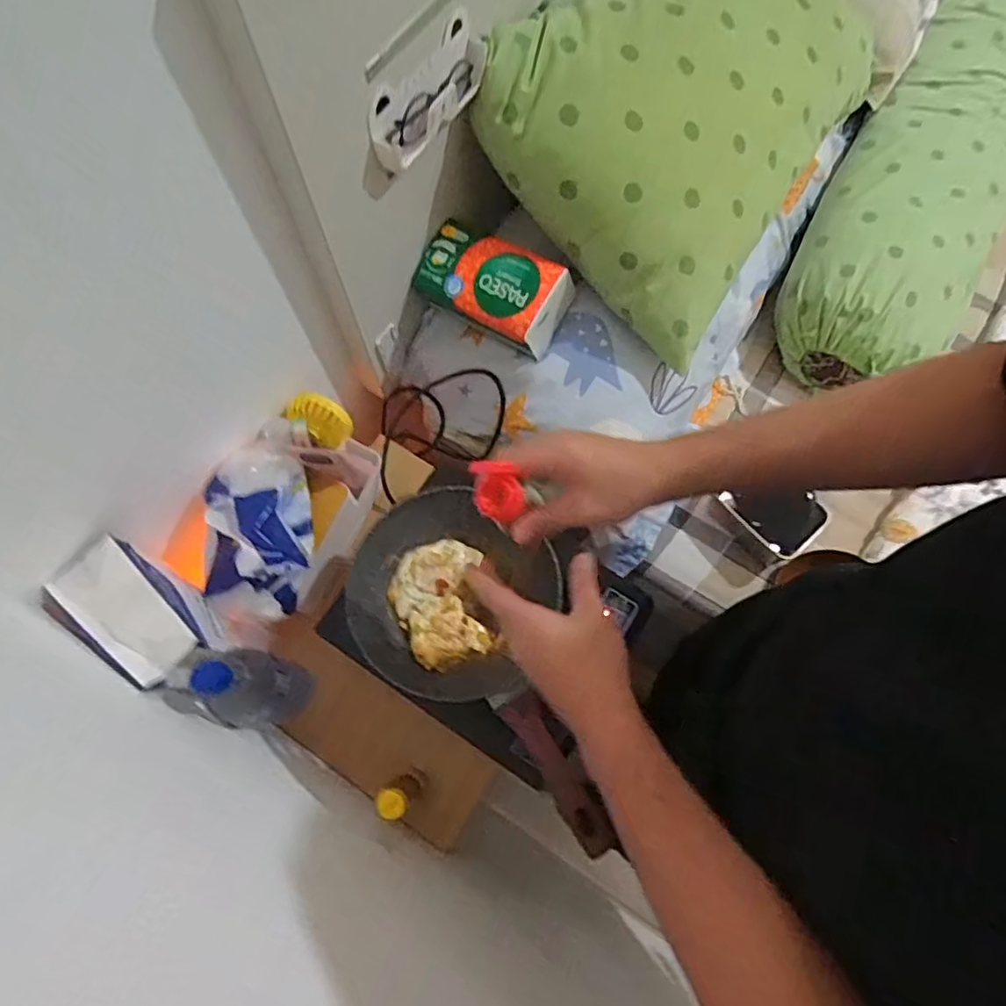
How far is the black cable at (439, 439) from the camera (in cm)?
89.5
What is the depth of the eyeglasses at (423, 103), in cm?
63.9
